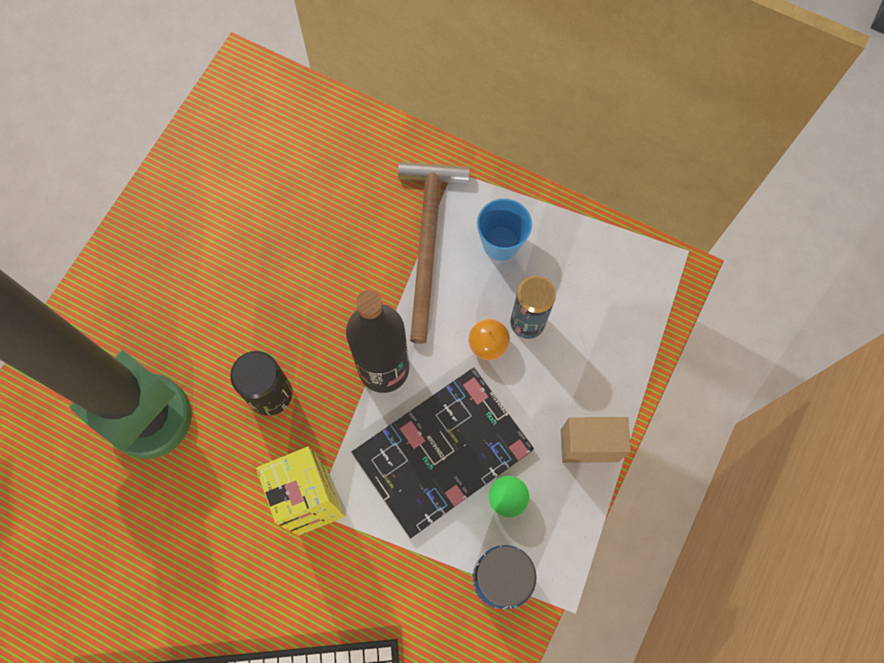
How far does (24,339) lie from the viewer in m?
0.88

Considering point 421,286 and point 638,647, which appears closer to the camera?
point 421,286

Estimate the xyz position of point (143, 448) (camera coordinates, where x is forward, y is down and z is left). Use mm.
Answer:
(1264, 164, 419)

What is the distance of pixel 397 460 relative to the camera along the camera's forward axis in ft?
4.20

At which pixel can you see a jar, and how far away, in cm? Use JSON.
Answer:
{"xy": [504, 577], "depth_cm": 114.1}

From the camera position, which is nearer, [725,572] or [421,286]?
[421,286]

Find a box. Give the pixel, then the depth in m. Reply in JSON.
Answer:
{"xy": [595, 439], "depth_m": 1.216}

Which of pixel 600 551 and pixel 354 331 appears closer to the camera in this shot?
pixel 354 331

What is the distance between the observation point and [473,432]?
129.2 cm

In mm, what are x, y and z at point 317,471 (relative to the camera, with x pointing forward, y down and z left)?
(1092, 170, 151)

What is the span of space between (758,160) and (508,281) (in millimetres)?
454

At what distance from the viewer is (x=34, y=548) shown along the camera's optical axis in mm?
1258

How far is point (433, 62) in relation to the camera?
1.65 metres

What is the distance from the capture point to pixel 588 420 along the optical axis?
4.014 ft

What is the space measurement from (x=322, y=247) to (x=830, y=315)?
133.6cm

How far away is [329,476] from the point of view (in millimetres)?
1281

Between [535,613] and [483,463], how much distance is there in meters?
0.21

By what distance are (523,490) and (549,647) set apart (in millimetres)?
828

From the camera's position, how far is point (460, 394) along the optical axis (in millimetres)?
1309
